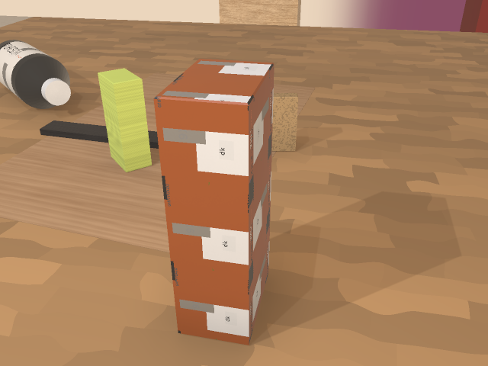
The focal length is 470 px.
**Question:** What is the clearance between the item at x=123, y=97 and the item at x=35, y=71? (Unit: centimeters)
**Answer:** 13

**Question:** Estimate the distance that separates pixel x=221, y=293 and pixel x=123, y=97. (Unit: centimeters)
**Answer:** 23

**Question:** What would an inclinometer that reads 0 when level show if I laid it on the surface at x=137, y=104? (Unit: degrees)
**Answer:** 90

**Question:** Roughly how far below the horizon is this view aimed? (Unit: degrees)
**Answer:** 30

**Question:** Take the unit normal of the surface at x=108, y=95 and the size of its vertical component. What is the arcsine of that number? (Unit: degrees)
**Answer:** 0

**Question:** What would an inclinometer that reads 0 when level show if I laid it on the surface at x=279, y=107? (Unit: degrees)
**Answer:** 90

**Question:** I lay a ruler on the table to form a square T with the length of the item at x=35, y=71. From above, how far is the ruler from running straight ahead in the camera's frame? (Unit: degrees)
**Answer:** 51

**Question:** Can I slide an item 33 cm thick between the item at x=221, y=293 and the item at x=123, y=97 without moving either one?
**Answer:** Nope

